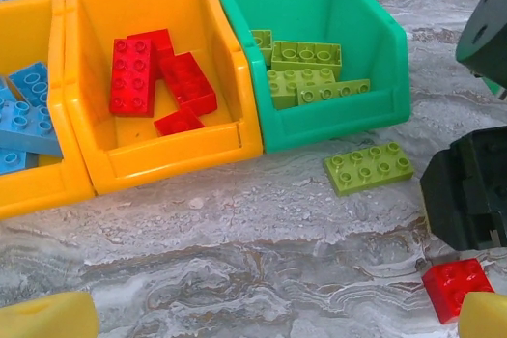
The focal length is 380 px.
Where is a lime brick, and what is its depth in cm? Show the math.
Pixel: (368, 168)
Edge pixels: (330, 178), (406, 158)
Apparent size = √((406 - 330)² + (178 - 158)²) = 79 px
Physical size ≈ 6.3 cm
Depth = focal length · physical size / apparent size = 380 · 6.3 / 79 = 30.3 cm
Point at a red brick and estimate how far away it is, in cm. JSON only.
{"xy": [455, 287], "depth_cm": 23.1}
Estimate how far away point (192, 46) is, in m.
0.378
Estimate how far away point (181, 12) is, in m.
0.350
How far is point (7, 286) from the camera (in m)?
0.249
